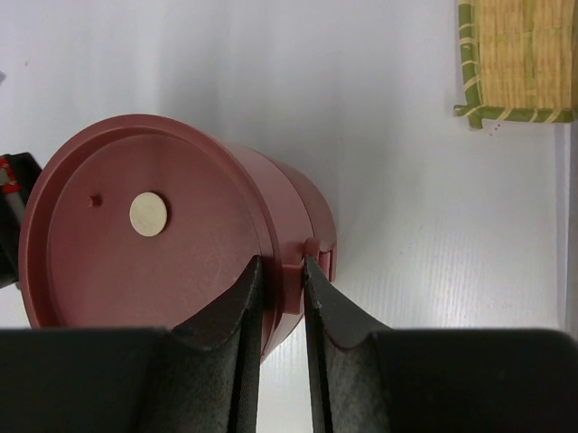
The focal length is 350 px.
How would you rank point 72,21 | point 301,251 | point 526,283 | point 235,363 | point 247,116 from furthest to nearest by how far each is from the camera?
point 72,21 > point 247,116 > point 526,283 > point 301,251 > point 235,363

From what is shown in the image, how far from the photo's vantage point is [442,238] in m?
0.27

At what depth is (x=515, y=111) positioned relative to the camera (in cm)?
23.7

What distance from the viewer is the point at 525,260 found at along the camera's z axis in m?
0.26

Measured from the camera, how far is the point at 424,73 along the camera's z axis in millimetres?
271

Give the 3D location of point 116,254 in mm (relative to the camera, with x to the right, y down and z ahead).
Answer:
(-85, 19, 175)

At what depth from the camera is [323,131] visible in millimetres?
296

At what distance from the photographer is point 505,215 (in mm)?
258

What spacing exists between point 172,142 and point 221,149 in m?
0.03

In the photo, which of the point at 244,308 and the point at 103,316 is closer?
the point at 244,308

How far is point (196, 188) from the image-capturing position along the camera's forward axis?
0.515 feet

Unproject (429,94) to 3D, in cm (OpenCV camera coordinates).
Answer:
(11.0, -9.5, 27.0)

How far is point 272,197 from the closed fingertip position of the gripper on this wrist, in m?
0.03

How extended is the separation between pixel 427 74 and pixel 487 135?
0.212 feet

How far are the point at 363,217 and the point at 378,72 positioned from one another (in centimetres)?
11.7

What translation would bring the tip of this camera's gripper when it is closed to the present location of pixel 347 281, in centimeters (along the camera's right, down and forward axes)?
(5.2, 3.3, 14.7)

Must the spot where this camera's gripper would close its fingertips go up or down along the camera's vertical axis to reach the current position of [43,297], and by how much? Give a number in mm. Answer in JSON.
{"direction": "down", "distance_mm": 23}

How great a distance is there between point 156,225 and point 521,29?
27.4 cm

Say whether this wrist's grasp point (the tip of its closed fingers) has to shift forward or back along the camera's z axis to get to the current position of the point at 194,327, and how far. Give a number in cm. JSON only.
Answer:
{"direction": "back", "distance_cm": 7.0}

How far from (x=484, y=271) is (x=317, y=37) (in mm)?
231

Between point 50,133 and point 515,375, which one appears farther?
point 50,133

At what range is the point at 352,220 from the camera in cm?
29.2

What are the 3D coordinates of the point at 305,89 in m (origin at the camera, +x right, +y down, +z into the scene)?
(0.016, -0.109, 0.299)

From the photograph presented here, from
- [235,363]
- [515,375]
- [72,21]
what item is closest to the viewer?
[515,375]

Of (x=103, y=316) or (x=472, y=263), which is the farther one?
(x=472, y=263)

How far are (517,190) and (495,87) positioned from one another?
2.99 inches

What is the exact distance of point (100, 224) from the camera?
0.580 feet
